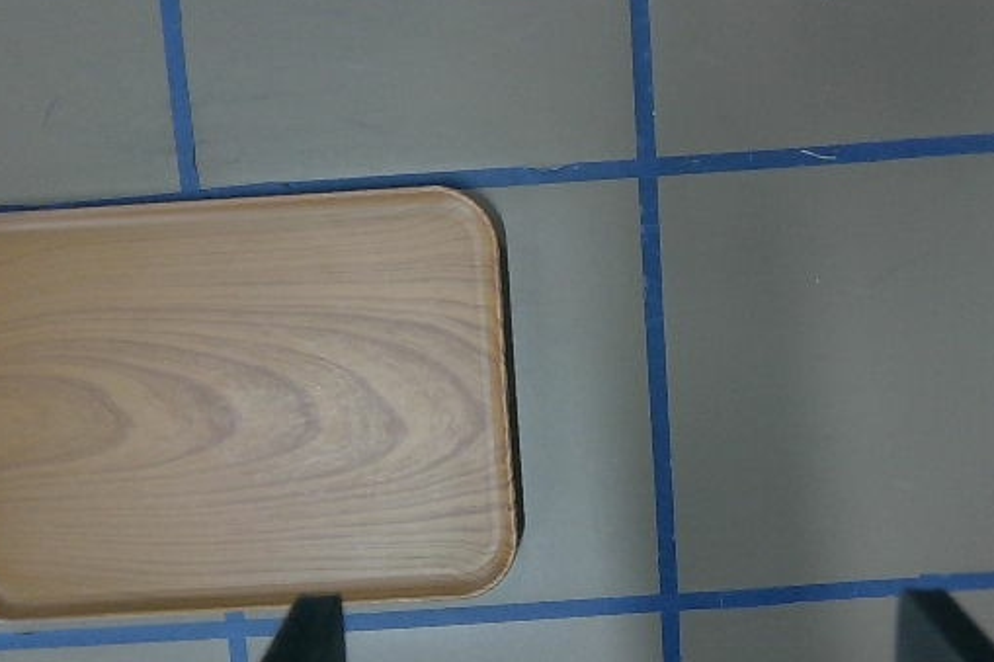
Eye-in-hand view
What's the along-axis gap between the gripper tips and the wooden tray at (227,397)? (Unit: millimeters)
330 millimeters forward.
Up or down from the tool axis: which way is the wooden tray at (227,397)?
It's down in the gripper's frame.
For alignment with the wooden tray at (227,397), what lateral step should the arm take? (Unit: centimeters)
About 18.8 centimeters left, I think.
